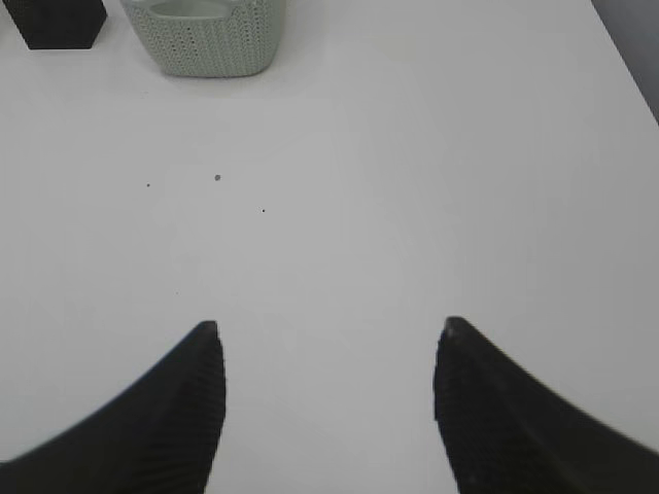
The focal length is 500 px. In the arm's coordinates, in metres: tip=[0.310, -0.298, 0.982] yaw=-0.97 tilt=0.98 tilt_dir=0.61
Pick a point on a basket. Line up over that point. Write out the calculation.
Basket: pixel (207, 37)
Going straight down, the gripper lands at: (325, 459)
Offset right in the picture ≈ -0.108 m
Offset up in the picture ≈ 0.368 m
Picture right, in the arm's axes = (cos(yaw), sin(yaw)) = (cos(-0.97), sin(-0.97)) = (0.565, -0.825)
Picture up, in the arm's axes = (-sin(yaw), cos(yaw)) = (0.825, 0.565)
Move = offset right * picture right + offset up * picture up = -0.108 * (0.565, -0.825) + 0.368 * (0.825, 0.565) = (0.243, 0.297) m
Target = tip + move = (0.310, -0.298) + (0.243, 0.297) = (0.553, -0.001) m
Length of the move = sqrt(0.243^2 + 0.297^2) = 0.384 m
Lined up to begin with (within 0.02 m)? 0.384 >= 0.02, so no
